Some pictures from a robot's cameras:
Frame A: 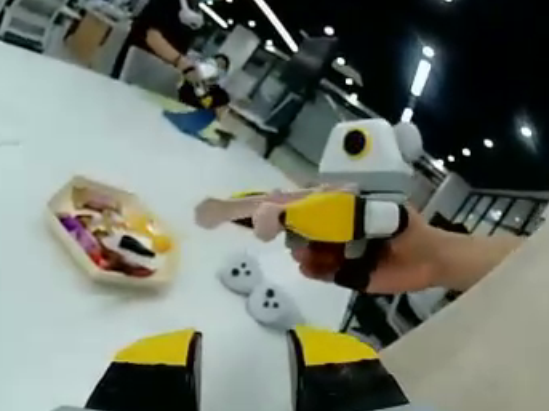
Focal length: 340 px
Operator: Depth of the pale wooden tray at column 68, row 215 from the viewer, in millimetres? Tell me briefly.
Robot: The depth is 389 mm.
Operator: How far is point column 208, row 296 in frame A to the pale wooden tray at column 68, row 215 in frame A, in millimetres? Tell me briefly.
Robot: My estimate is 236 mm.
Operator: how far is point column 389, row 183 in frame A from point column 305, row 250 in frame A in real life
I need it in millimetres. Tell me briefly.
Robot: Around 88 mm, point to point.
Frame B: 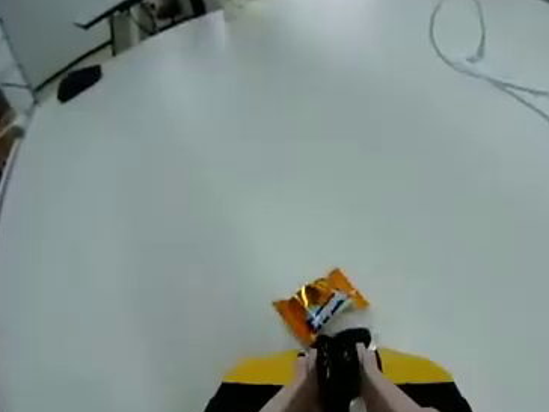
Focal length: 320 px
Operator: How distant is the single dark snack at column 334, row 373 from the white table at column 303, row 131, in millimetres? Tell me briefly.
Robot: Around 188 mm, point to point.
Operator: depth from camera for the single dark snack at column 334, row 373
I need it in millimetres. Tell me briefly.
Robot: It's about 115 mm away.
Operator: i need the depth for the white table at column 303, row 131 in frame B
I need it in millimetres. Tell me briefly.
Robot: It's 253 mm away.
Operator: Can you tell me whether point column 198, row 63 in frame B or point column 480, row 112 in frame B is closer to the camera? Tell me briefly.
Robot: Point column 480, row 112 in frame B, it seems.
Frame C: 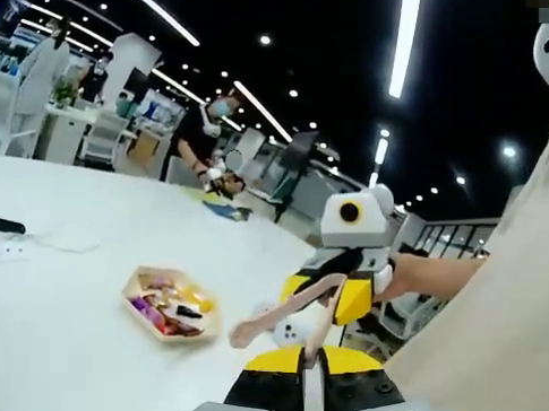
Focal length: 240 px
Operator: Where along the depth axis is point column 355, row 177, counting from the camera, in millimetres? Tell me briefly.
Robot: Approximately 5415 mm.
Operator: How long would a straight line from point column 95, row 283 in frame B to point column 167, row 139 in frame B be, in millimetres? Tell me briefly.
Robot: I get 148 mm.
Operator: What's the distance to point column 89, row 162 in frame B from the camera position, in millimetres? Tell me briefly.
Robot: I'd say 306 mm.
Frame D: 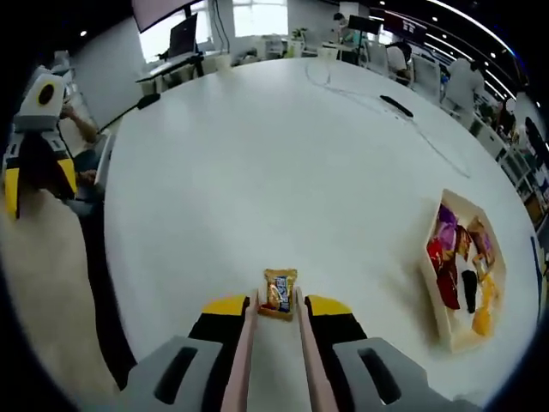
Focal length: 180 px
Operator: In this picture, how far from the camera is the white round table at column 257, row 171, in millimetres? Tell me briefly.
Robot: About 217 mm.
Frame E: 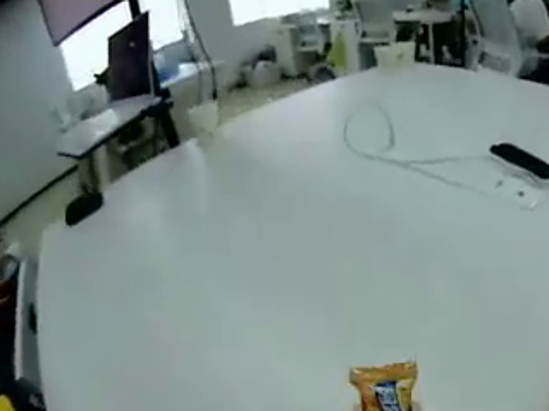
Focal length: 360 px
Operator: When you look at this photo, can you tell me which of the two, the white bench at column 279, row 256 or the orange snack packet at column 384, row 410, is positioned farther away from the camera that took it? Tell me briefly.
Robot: The white bench is further.
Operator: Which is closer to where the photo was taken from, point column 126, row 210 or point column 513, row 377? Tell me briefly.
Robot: Going with point column 513, row 377.
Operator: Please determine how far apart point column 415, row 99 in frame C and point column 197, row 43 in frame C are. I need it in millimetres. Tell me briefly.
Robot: Approximately 3608 mm.
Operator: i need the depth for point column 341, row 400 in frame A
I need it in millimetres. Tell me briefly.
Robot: Estimated at 72 mm.
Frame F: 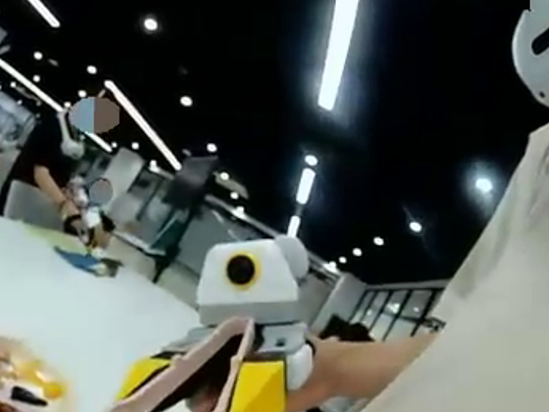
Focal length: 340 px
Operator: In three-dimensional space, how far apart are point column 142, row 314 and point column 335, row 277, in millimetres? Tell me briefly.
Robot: Somewhere around 5124 mm.
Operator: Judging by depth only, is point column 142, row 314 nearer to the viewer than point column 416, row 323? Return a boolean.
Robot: True
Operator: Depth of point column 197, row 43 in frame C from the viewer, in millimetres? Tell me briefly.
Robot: Roughly 3365 mm from the viewpoint.
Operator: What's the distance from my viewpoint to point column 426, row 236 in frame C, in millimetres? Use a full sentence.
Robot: The camera is 5076 mm from point column 426, row 236 in frame C.
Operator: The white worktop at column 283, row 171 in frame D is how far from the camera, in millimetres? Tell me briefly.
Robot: That's 216 mm.
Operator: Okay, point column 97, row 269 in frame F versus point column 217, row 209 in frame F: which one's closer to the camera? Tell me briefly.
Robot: point column 97, row 269 in frame F
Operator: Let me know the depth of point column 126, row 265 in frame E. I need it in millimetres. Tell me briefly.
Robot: Somewhere near 492 mm.
